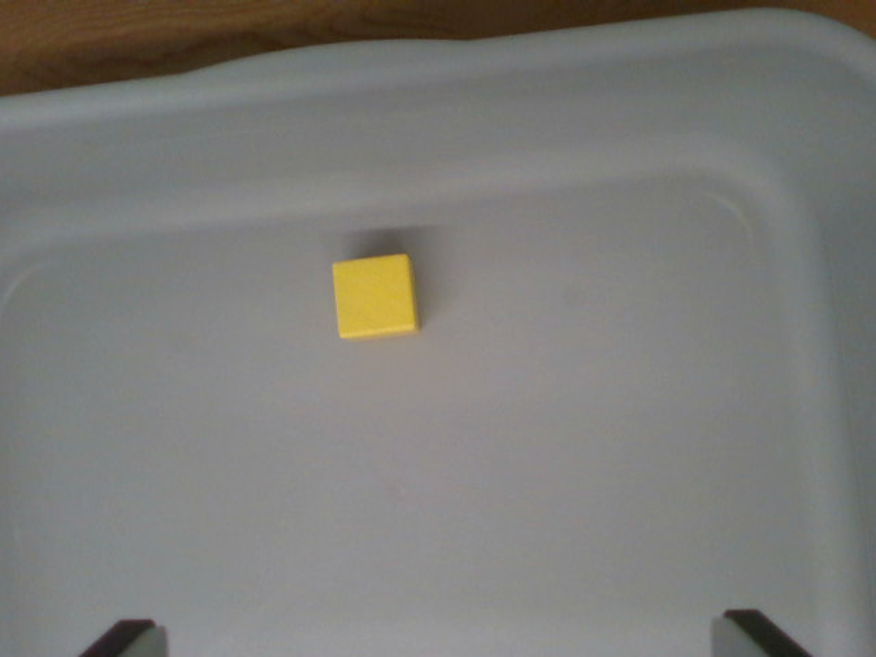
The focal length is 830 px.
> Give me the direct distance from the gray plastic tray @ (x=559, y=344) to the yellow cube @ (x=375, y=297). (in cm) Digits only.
11.9
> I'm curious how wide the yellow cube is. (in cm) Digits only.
4.5
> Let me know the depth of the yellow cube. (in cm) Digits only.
46.9
